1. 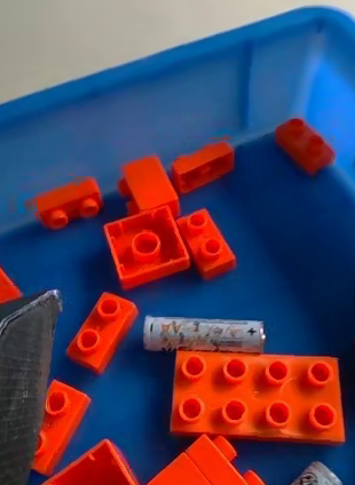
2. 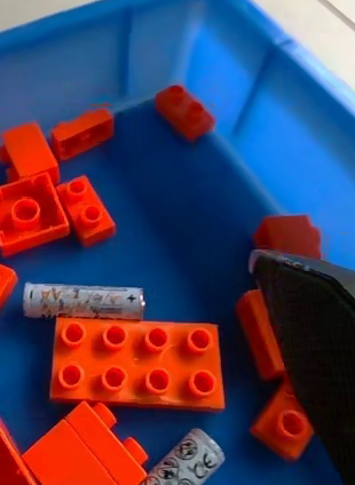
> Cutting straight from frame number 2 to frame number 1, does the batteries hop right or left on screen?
Right.
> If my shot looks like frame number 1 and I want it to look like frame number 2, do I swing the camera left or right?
Right.
